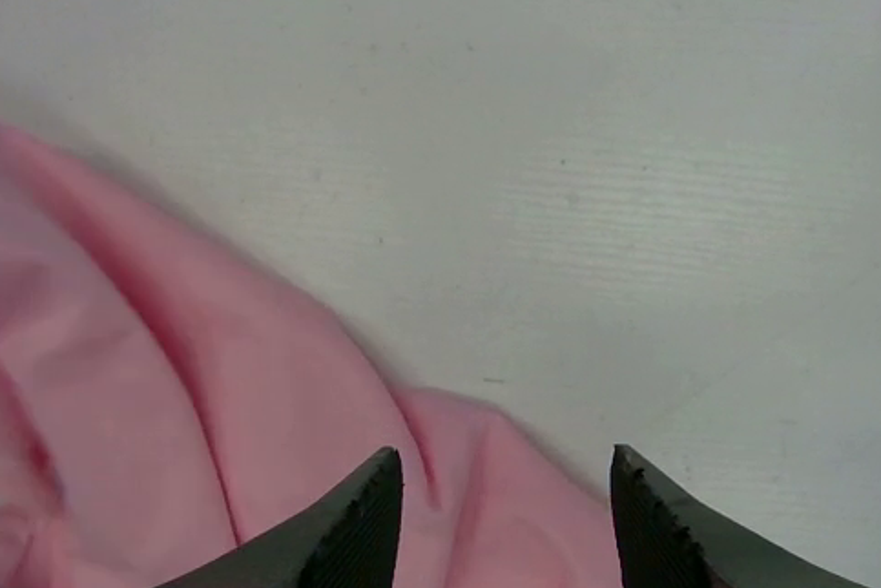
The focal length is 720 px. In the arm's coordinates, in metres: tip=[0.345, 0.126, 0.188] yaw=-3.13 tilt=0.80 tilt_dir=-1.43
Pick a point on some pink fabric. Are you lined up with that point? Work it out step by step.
Pink fabric: at (154, 399)
Where the gripper would land if it went straight down: (560, 367)
Gap right in the image ≈ -0.192 m
Gap up in the image ≈ -0.018 m
Image right, in the arm's axes = (cos(yaw), sin(yaw)) = (cos(-3.13), sin(-3.13)) = (-1.000, -0.012)
Image up, in the arm's axes = (-sin(yaw), cos(yaw)) = (0.012, -1.000)
Move = gap right · image right + gap up · image up = -0.192 · (-1.000, -0.012) + (-0.018) · (0.012, -1.000) = (0.192, 0.020) m
New position = tip + move = (0.345, 0.126) + (0.192, 0.020) = (0.537, 0.146) m
Length of the move = √(0.192² + 0.020²) = 0.193 m
Lined up (within 0.02 m)? 0.193 ≥ 0.02, so no
